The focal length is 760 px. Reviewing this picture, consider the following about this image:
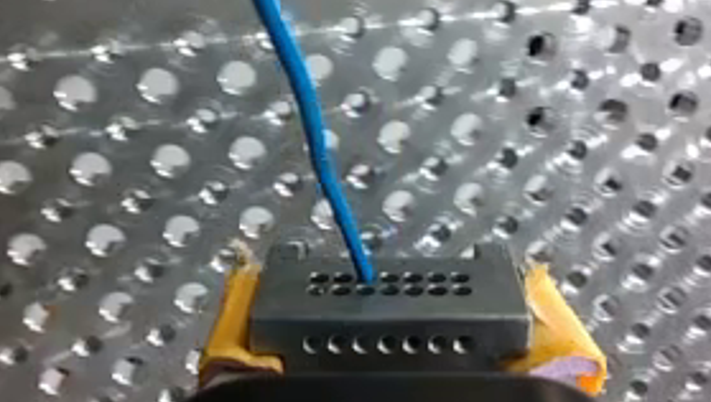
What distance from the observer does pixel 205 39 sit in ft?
0.634

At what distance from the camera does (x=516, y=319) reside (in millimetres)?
114

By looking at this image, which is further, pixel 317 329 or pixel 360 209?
pixel 360 209

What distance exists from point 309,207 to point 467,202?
4.5 centimetres

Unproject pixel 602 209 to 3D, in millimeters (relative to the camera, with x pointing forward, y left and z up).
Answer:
(219, -71, -3)

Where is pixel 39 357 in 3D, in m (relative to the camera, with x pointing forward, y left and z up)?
(0.217, 0.088, -0.043)

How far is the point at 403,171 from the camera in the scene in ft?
0.689

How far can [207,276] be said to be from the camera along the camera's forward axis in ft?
0.703

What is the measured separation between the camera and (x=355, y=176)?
209 millimetres

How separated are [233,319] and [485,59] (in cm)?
11.1

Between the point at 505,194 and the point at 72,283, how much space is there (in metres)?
0.121

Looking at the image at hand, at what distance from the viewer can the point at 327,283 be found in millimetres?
123

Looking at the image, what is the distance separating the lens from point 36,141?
0.649 feet

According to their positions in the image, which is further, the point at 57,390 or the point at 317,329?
the point at 57,390

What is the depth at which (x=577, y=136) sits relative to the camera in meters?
0.211

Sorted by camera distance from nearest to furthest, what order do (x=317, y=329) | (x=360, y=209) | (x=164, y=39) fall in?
1. (x=317, y=329)
2. (x=164, y=39)
3. (x=360, y=209)

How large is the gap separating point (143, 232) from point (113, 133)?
2.8 centimetres
